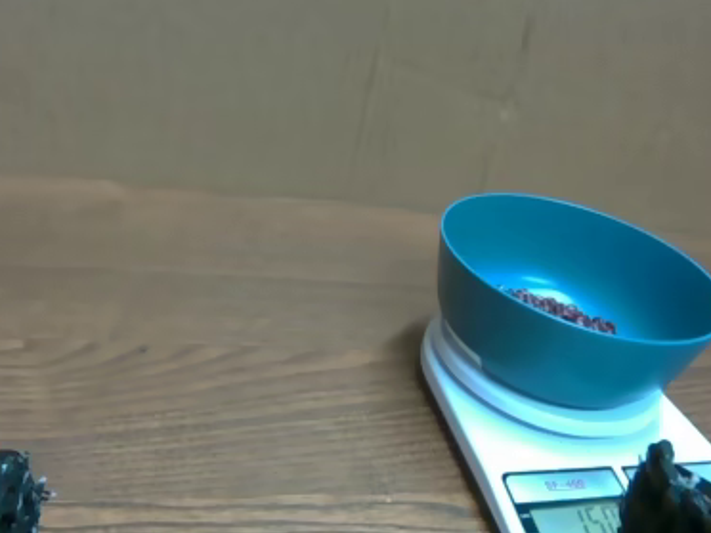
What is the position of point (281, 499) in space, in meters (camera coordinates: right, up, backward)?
(-0.036, -0.115, -0.304)

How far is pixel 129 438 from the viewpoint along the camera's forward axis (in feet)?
1.041

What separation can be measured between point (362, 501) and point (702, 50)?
59.8 centimetres

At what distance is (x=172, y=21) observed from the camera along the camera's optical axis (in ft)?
1.731

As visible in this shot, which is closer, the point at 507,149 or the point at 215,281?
the point at 215,281

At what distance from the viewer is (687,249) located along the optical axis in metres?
0.710

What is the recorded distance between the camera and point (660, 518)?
87 millimetres

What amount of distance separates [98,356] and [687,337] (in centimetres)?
34.9

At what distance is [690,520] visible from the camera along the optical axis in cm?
8.0

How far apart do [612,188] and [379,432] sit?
1.590 feet

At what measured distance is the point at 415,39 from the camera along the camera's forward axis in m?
0.580

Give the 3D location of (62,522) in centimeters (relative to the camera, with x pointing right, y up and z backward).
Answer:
(-13.0, -11.3, -27.0)

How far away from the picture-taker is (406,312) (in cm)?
47.8

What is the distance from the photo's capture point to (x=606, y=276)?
43.5cm

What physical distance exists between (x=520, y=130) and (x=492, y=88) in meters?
0.059

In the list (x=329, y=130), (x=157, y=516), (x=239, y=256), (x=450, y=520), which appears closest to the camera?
(x=157, y=516)

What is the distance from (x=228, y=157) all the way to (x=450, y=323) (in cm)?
32.5

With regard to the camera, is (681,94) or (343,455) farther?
(681,94)

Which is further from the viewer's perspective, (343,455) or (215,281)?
(215,281)

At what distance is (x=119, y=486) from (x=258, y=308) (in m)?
0.174

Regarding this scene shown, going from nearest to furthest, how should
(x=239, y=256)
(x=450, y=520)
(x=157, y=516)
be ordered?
1. (x=157, y=516)
2. (x=450, y=520)
3. (x=239, y=256)

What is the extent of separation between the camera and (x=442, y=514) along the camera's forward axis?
12.42 inches

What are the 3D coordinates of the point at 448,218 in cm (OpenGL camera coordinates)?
(5.7, 3.0, -38.5)
